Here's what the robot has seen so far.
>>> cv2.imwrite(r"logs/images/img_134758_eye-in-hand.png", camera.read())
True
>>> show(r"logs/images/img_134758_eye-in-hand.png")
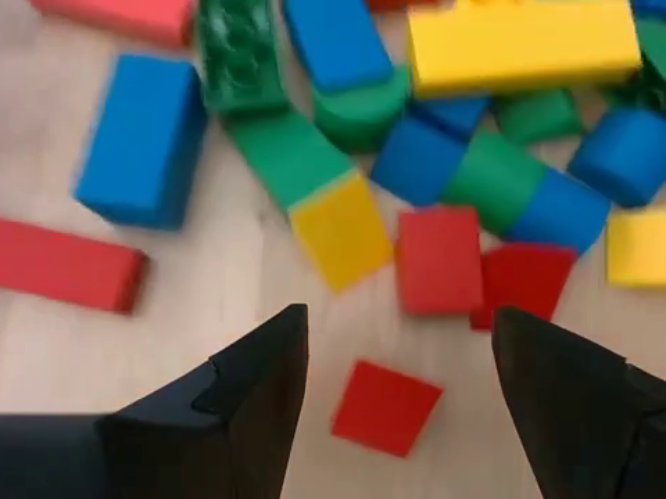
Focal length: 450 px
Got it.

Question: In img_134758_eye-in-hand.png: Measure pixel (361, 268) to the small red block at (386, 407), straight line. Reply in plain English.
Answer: Somewhere around 0.053m.

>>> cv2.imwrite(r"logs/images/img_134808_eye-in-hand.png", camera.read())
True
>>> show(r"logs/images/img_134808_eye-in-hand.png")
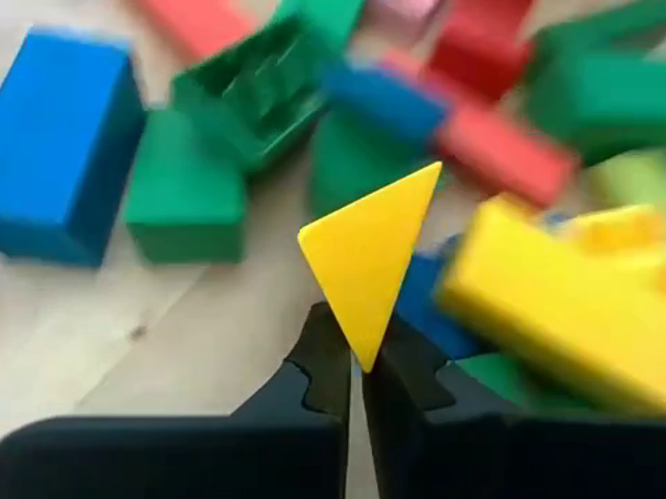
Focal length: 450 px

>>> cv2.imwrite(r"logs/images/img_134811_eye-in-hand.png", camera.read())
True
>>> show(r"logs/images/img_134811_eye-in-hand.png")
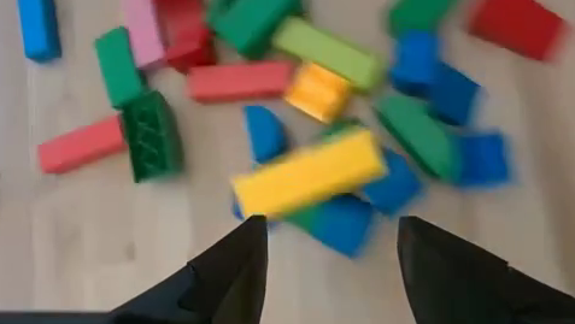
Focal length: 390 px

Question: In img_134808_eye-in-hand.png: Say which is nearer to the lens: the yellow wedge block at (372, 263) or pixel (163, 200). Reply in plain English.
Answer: The closer one is the yellow wedge block at (372, 263).

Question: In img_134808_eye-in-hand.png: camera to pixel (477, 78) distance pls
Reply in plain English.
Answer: About 0.163m from the camera.

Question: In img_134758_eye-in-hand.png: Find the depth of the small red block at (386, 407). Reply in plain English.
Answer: About 0.161m.

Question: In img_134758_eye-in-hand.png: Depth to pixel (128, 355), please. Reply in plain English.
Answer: 0.175m, roughly.

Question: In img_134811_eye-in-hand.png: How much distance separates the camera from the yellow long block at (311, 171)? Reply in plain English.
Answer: 0.236m from the camera.

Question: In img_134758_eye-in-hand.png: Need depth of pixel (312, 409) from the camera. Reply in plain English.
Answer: Its depth is about 0.170m.

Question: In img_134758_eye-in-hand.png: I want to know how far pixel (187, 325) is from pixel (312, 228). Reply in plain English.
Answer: They're about 0.062m apart.

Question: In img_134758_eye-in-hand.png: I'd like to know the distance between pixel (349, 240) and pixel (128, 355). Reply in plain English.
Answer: It's about 0.095m.

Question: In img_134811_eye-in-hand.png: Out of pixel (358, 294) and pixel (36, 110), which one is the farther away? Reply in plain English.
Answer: Pixel (36, 110), it's more distant.

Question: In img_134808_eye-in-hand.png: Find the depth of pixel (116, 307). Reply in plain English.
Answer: 0.124m from the camera.

